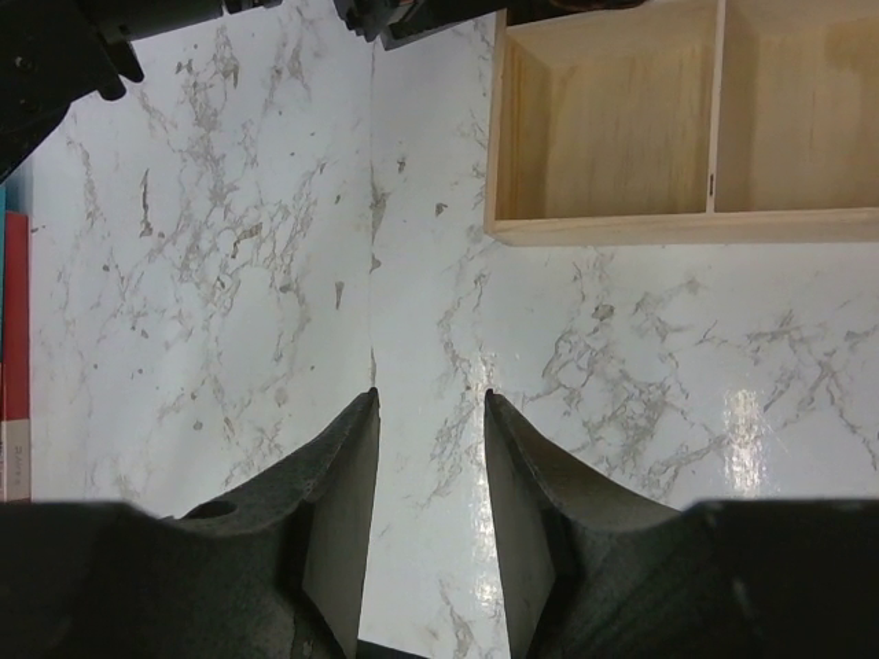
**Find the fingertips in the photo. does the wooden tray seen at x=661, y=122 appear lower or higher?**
Higher.

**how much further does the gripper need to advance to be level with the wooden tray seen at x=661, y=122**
8.1 inches.

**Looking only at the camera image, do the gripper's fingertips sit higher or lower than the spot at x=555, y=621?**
Higher.

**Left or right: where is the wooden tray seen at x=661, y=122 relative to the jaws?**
Right.

